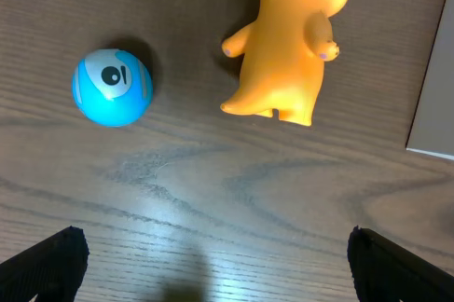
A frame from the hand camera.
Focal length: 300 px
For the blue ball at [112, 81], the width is 0.056 meters.
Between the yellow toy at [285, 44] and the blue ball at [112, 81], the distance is 0.122 meters.
